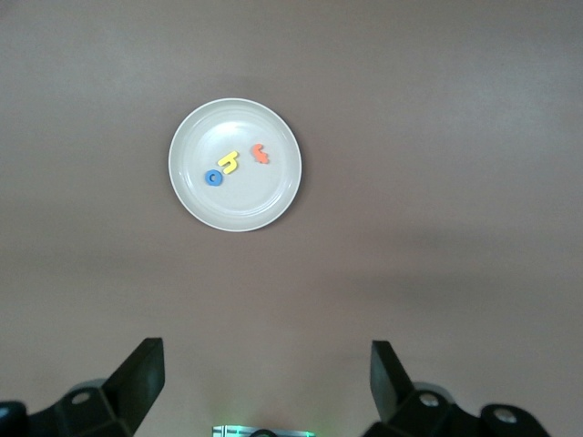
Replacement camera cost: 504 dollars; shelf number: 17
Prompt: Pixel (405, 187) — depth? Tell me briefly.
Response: Depth: 556 mm.

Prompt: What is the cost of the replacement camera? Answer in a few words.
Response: 504 dollars

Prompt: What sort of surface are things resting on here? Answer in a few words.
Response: A plain, smooth greyish surface

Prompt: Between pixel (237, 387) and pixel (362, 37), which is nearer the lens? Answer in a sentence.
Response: Pixel (362, 37) is the nearer one.

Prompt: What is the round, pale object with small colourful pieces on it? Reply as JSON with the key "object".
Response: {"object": "plate"}

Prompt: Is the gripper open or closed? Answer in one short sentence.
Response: The gripper is open.

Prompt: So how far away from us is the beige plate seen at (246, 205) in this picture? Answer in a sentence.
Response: That's 558 mm.

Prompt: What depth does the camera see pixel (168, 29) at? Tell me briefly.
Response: Approximately 505 mm.

